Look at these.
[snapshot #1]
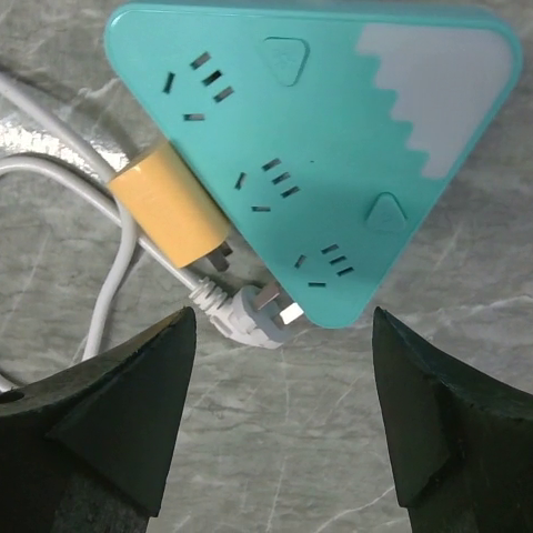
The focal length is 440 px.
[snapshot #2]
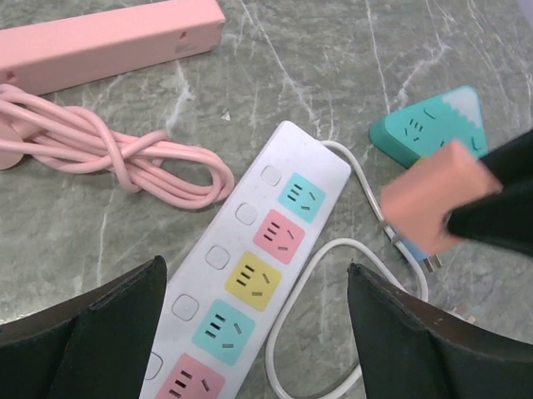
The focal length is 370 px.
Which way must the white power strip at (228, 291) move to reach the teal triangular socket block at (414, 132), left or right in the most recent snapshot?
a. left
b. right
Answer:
b
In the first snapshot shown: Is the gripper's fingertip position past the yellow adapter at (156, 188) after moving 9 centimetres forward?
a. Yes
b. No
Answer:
a
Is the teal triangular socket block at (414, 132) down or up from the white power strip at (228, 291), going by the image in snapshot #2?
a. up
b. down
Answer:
a
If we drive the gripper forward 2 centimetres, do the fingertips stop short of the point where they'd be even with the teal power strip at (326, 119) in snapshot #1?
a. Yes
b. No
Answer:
a
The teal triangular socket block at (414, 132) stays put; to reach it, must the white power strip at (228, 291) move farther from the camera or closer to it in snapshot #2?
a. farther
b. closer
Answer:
a
